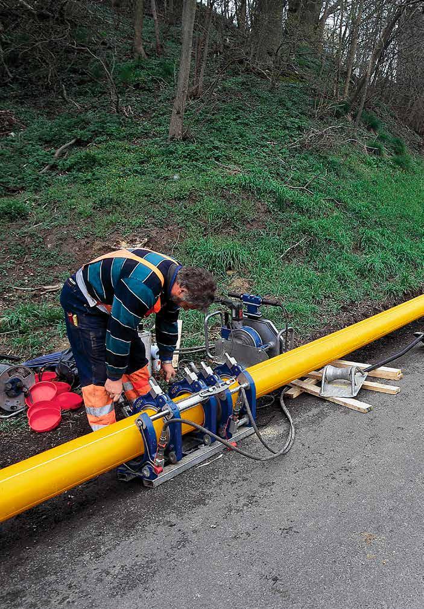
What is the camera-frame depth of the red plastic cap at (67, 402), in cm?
384.5
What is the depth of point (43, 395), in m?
3.793
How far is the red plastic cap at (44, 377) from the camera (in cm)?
410.9
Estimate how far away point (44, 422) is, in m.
3.574
